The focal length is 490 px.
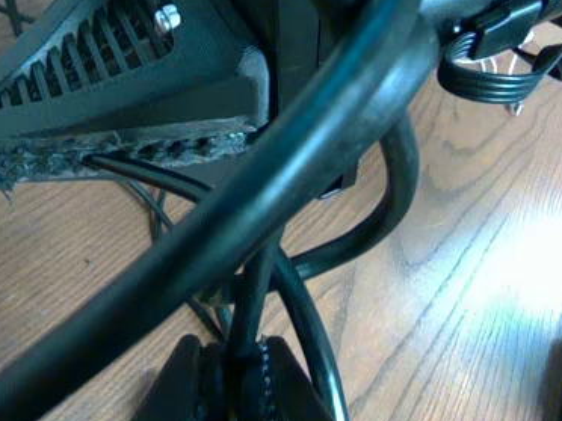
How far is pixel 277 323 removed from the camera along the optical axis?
299 mm

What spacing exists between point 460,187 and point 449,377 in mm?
195

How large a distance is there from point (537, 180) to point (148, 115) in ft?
1.904

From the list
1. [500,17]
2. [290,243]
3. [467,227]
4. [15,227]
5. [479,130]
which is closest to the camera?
[500,17]

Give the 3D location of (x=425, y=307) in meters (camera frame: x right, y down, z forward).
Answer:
(0.109, 0.073, 0.387)

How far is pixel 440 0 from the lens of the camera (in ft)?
0.376

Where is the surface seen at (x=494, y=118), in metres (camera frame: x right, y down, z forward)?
(0.251, -0.109, 0.599)

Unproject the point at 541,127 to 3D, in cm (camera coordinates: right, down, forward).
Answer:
(33.5, -10.8, 65.9)

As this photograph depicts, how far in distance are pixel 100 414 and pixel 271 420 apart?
7.79 inches

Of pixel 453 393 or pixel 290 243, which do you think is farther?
pixel 453 393

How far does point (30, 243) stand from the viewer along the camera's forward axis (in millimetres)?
246

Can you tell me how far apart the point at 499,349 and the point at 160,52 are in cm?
40.0

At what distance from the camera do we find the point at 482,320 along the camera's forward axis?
416mm

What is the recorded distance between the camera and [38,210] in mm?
255

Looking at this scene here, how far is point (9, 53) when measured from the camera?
4.22 inches

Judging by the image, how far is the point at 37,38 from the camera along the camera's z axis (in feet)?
0.354

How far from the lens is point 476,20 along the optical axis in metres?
0.125

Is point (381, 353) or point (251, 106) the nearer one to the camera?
point (251, 106)

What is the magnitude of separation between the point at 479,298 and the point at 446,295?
40 mm

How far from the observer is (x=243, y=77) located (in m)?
0.093

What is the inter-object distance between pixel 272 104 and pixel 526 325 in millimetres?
424

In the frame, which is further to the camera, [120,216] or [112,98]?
[120,216]

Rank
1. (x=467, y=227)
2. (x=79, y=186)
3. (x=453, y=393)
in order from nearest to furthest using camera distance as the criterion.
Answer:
(x=79, y=186), (x=453, y=393), (x=467, y=227)
